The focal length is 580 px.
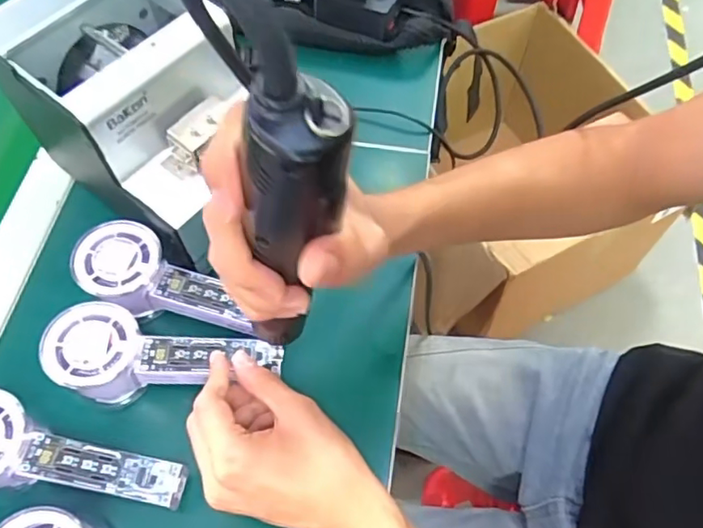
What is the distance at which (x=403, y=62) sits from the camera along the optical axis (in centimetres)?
58.1

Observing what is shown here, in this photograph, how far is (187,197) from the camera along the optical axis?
1.366 ft

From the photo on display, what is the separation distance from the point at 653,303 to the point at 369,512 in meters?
1.15

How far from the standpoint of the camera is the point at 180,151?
40.4 cm

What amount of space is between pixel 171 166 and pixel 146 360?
135 mm

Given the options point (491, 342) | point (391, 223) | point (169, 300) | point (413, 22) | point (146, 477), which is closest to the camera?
point (391, 223)

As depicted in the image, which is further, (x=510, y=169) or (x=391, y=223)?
(x=510, y=169)

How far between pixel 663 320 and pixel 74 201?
1226 millimetres

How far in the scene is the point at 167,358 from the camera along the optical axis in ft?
1.29

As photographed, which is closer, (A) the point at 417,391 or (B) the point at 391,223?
(B) the point at 391,223

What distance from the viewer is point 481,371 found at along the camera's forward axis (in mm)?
595

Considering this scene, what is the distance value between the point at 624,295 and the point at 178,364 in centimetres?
113.9

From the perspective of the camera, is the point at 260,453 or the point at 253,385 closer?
the point at 260,453

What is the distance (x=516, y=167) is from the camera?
1.254ft

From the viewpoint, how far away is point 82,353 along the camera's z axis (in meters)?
0.37

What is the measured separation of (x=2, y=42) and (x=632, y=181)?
415 mm

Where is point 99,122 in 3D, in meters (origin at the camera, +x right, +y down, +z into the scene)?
(-0.154, -0.086, 0.361)

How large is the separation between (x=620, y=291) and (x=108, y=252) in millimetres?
1154

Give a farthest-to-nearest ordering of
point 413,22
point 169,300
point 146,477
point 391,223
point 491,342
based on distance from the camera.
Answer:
point 491,342, point 413,22, point 169,300, point 146,477, point 391,223

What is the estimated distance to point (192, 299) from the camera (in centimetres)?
41.8

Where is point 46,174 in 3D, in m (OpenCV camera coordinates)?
(-0.259, -0.076, 0.505)

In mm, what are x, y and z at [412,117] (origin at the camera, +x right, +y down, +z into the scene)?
(56, -133, 533)

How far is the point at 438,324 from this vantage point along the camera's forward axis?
1013mm
